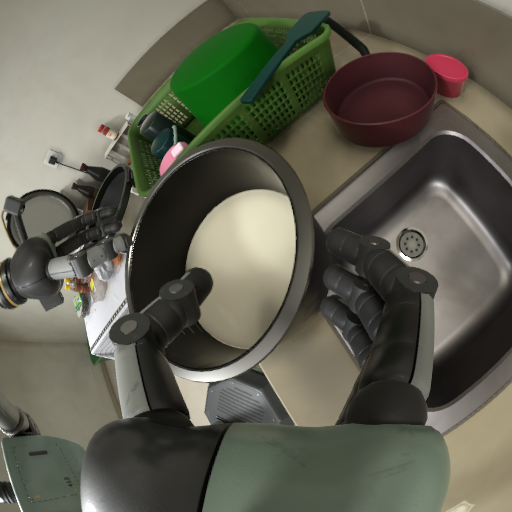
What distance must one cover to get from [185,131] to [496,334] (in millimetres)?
707

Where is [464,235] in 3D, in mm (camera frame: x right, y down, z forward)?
(392, -39, 298)

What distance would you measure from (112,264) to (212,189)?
2.577 ft

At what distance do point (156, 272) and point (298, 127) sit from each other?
0.332 meters

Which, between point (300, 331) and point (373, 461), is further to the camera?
point (300, 331)

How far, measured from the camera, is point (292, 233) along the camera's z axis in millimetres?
269

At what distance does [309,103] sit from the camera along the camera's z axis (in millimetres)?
323

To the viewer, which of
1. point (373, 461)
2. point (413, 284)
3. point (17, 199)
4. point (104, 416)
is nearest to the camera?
point (373, 461)

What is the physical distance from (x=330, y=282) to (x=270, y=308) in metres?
0.153

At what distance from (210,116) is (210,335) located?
357mm

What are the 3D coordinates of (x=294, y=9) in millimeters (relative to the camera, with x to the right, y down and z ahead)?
(115, -734, 378)

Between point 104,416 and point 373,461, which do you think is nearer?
point 373,461

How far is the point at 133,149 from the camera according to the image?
0.403 meters

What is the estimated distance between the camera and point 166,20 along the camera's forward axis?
511mm

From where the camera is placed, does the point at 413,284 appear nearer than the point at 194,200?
Yes

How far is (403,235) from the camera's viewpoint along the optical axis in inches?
14.49

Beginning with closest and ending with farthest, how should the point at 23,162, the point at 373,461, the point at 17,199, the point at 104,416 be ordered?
the point at 373,461 → the point at 17,199 → the point at 23,162 → the point at 104,416

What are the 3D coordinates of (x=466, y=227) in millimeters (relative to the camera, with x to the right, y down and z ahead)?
(400, -54, 296)

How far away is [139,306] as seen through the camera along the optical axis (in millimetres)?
253

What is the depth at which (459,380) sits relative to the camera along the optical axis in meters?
0.188

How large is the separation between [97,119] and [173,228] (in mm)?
927

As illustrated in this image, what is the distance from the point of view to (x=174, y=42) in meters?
0.613

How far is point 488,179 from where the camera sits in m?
0.202
